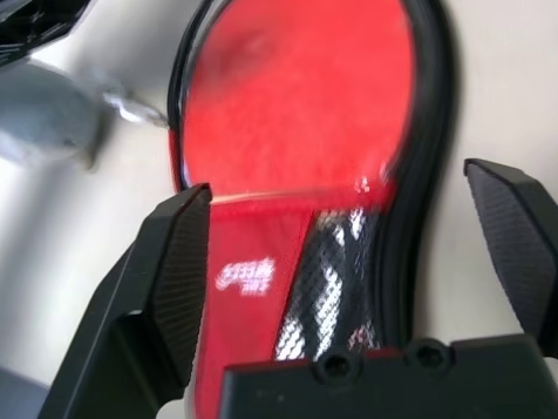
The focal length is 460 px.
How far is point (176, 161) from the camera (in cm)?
29.8
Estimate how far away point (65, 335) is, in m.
0.325
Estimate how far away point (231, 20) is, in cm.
29.8
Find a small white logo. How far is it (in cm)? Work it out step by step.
Location: (253, 276)
Edge pixels: (243, 261), (247, 295)
Size in the image = sqrt((247 - 243)^2 + (295 - 261)^2) = 34 px
Actual size: about 1.7 cm
Distance = focal length * actual size / size in the image = 460 * 1.7 / 34 = 23.0 cm
